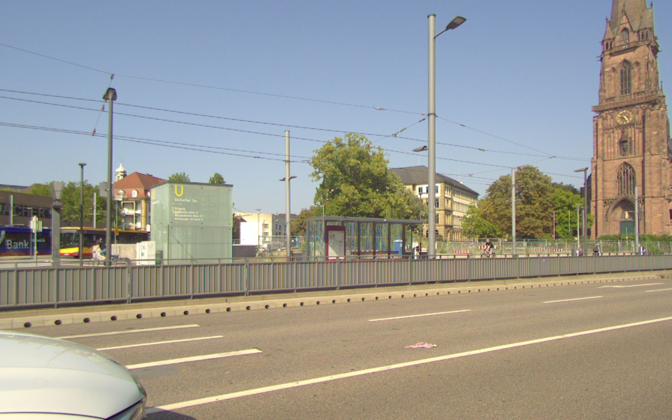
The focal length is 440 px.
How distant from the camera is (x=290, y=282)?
11.9m

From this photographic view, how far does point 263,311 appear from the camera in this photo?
955cm

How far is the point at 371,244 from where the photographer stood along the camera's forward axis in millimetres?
27297

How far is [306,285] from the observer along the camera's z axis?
12787 mm

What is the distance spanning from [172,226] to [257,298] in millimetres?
11429

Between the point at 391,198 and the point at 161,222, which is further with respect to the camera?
the point at 391,198

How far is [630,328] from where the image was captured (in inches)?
295

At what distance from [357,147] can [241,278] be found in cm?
6982

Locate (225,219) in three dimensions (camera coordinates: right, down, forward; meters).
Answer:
(-5.74, 0.49, 22.34)

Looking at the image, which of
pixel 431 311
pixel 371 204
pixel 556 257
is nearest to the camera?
pixel 431 311

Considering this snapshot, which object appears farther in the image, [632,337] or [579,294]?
[579,294]

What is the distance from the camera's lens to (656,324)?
8.12m

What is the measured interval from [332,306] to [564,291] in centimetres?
810

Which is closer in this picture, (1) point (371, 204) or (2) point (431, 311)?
(2) point (431, 311)

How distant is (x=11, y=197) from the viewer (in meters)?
52.6

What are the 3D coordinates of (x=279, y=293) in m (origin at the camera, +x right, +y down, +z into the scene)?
(-1.51, 2.13, 11.49)

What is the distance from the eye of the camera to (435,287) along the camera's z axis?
1421cm

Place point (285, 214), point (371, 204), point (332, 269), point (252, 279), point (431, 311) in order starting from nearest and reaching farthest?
point (431, 311)
point (252, 279)
point (332, 269)
point (285, 214)
point (371, 204)

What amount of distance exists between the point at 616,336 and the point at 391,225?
21649 millimetres

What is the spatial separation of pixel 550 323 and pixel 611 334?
1.06 metres

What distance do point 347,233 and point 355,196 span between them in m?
49.1

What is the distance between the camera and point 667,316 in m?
8.75

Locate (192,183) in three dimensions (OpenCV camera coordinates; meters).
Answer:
(-7.11, -1.25, 21.29)
